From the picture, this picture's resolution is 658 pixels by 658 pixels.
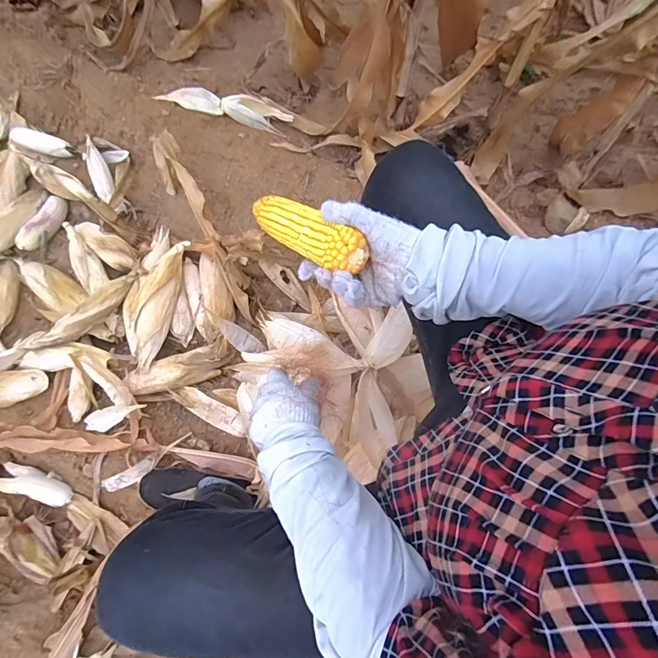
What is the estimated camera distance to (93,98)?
112.9 centimetres

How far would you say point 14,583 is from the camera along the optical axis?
28.67 inches

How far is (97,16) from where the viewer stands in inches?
51.05

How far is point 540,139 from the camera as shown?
1.131 metres

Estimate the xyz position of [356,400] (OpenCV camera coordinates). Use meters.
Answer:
(0.053, 0.150, 0.798)

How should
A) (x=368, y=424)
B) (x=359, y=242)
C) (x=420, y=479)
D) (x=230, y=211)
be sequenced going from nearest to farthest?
(x=420, y=479), (x=359, y=242), (x=368, y=424), (x=230, y=211)

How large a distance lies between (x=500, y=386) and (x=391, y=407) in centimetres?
46.6

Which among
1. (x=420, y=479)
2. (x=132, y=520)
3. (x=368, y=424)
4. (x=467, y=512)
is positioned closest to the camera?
(x=467, y=512)

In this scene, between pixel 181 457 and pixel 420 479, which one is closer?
pixel 420 479

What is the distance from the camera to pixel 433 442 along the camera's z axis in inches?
16.12

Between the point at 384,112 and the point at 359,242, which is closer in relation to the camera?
the point at 359,242

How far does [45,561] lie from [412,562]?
0.803 meters

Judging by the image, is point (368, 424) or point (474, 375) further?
point (368, 424)

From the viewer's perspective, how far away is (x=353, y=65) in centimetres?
111.1

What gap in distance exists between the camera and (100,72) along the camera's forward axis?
1.181 meters

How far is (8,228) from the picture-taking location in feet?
3.259

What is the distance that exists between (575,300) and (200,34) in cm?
123.9

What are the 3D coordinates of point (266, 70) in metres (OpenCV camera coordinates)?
(-0.195, -0.774, 1.250)

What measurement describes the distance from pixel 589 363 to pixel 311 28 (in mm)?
1280

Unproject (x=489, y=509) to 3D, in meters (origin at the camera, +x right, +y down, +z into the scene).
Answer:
(0.107, 0.121, 0.261)

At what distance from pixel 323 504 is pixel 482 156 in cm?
97.2

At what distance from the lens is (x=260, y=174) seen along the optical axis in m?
1.032

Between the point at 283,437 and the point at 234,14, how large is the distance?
144.2 cm
